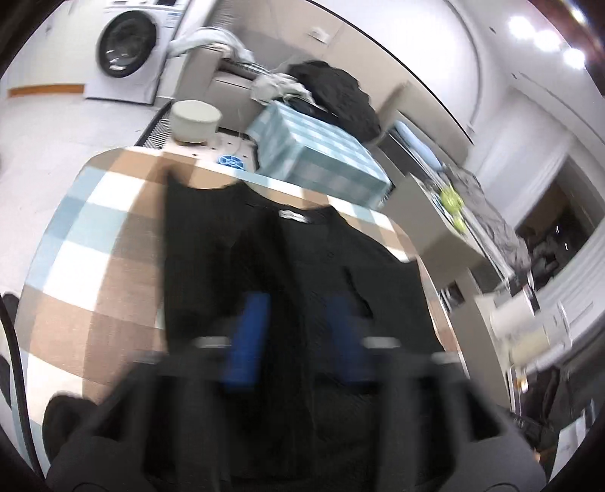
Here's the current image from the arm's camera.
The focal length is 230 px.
Measured from the camera, the closer of the white bowl seen at (194, 121) and the point at (300, 75) is the white bowl seen at (194, 121).
Seen from the camera, the garment seen at (302, 257) lies at a depth of 11.3 inches.
Judging by eye, the point at (386, 207) is 43.0 inches from the camera.
In camera coordinates, the point at (463, 84) has a depth of 88.4 inches.
Seen from the camera, the point at (381, 209) lies at a depth of 44.5 inches.
From the viewpoint of this photo, the point at (424, 323) is 12.5 inches away.
The real-world distance between the point at (138, 108) and the garment seen at (302, 257) is approximately 67.2 inches.
